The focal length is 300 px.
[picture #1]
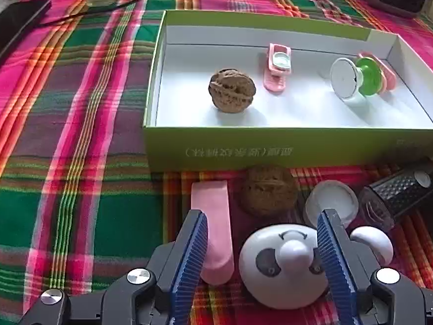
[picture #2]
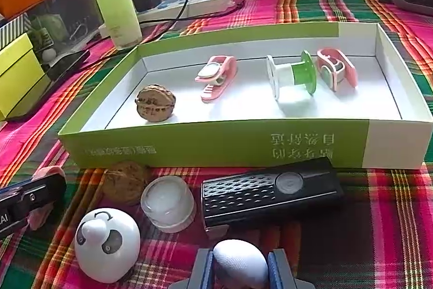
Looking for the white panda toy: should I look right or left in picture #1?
right
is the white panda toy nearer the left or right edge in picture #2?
left
